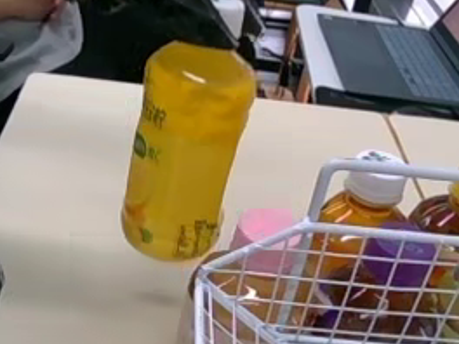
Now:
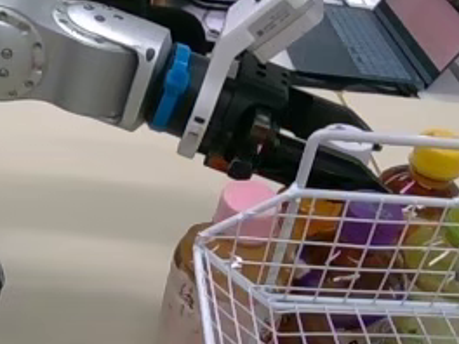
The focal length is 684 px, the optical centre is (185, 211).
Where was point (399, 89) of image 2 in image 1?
[453, 112]
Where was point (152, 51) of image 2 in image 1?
moved
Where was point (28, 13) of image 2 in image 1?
moved
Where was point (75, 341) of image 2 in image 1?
out of view
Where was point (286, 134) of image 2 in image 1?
moved
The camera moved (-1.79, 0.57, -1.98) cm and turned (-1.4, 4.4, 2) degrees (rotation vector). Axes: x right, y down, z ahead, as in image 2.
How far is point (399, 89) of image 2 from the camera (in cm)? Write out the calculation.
In image 1: (453, 112)
Lens distortion: small
Without the rotation = (453, 112) rotated by (1.4, -4.4, -2) degrees = (391, 90)
Disparity in x = 391 − 399 = -8 px, too small to triangulate
Depth ≈ 103.9 cm
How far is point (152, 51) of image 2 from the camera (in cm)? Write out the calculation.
In image 1: it moved, so can't triangulate
Depth ≈ 36.3 cm
